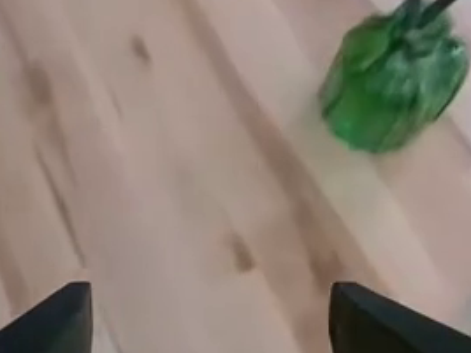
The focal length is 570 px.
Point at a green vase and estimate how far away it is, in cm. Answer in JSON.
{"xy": [398, 71], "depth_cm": 27.9}
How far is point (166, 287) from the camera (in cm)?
31.0
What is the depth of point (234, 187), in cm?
32.6
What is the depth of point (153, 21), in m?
0.363
